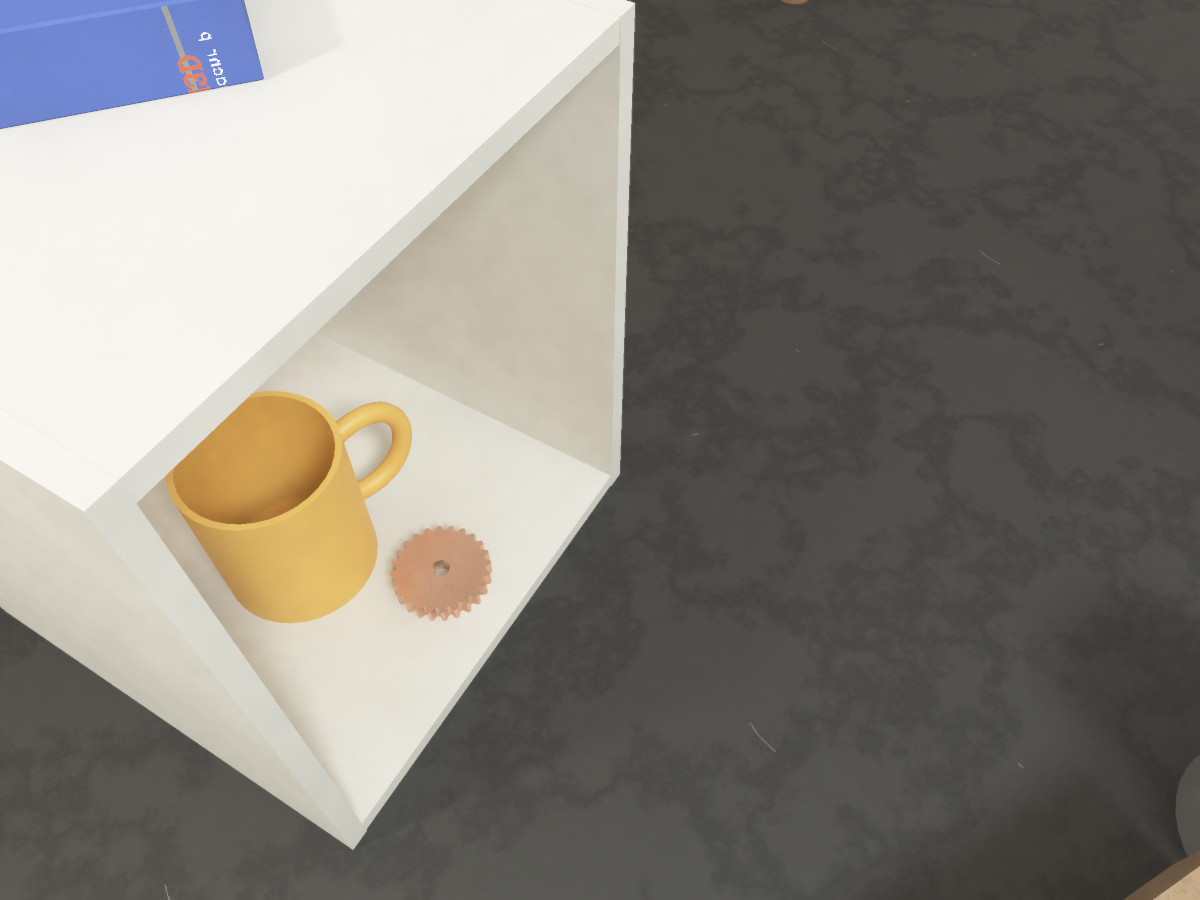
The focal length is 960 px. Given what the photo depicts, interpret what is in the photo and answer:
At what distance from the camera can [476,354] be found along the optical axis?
19.76 inches

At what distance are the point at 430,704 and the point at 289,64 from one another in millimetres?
279

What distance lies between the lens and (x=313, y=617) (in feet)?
1.526

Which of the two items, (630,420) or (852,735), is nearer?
(852,735)

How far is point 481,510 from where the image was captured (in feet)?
1.656

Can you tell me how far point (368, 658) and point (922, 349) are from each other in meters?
0.370

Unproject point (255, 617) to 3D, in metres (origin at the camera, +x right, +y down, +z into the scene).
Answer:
(-0.168, 0.082, 0.468)

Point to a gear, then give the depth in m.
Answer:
[447,587], 0.468 m

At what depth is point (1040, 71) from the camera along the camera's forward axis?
76.3 cm

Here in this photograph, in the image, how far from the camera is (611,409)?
47.2 centimetres

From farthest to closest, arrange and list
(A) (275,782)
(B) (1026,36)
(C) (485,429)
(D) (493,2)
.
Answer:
(B) (1026,36), (C) (485,429), (A) (275,782), (D) (493,2)

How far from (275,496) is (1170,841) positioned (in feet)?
1.471

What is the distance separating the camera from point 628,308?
60.6 centimetres

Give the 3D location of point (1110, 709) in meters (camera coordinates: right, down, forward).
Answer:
(0.240, 0.122, 0.451)

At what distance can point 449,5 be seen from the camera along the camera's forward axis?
314 millimetres

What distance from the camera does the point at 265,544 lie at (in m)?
0.408

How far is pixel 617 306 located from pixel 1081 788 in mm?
299

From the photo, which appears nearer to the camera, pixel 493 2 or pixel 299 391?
pixel 493 2
